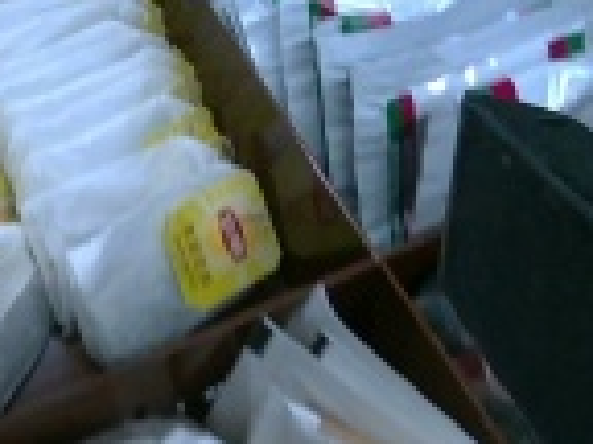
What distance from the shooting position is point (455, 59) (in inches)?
9.21

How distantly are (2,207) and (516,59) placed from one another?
0.455 feet

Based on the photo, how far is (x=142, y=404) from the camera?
0.20 metres

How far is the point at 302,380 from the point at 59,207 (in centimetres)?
7.3

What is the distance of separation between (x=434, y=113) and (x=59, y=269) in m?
0.10

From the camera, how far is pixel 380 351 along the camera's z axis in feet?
0.69

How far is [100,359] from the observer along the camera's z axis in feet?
0.72

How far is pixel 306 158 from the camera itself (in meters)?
0.22

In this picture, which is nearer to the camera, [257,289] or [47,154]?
[47,154]

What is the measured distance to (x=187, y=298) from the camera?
229 mm

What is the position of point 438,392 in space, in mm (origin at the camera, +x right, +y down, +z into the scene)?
(29, 36, 199)

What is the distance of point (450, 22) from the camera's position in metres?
0.24

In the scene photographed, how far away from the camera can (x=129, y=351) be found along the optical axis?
0.720ft

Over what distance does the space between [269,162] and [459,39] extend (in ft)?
0.19

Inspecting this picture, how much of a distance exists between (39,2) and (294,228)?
9.5 cm

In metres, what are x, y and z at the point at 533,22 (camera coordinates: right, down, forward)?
(0.061, -0.053, 0.245)

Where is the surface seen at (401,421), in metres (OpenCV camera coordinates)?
(0.020, 0.040, 0.187)

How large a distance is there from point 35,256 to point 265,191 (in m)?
0.07

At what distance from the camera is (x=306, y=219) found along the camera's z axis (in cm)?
22.9
